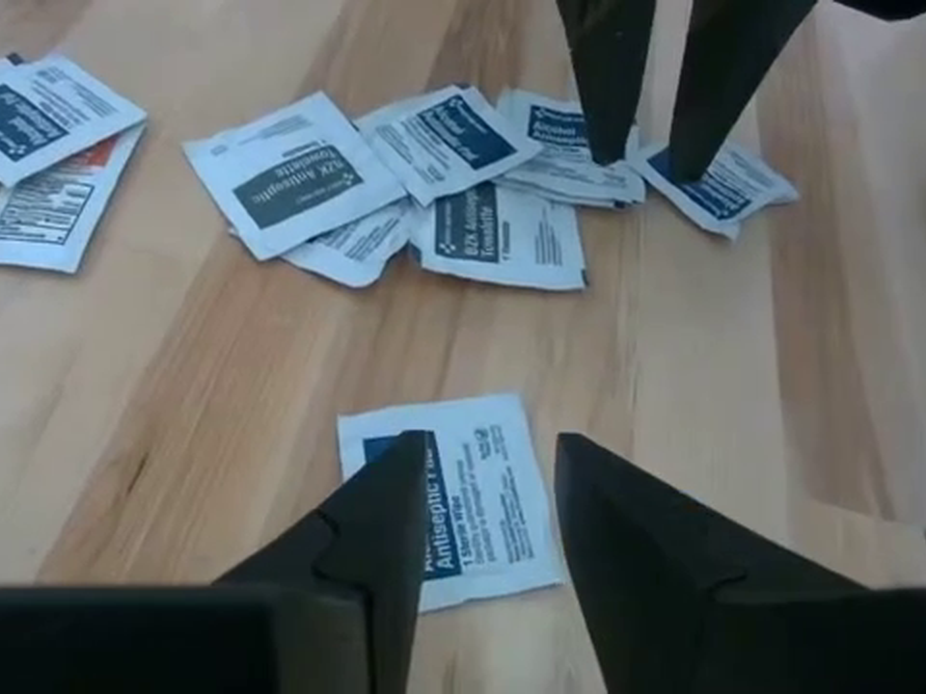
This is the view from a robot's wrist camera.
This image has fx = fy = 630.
Prompt: Suppose a robot must pull the dark blue label at pixel (0, 114), not push it, so it lines up with the image centre. Which side of the dark blue label at pixel (0, 114) should the gripper hold, right or left?
Response: Right

Prompt: From the camera's viewpoint, on which side of the dark blue label at pixel (0, 114) is the small white packet at pixel (490, 556) not located: right or left?
Response: Left

Prompt: Scanning upward from the bottom edge of the image, which of the dark blue label at pixel (0, 114) or the small white packet at pixel (490, 556) do you hit first?
Response: The small white packet

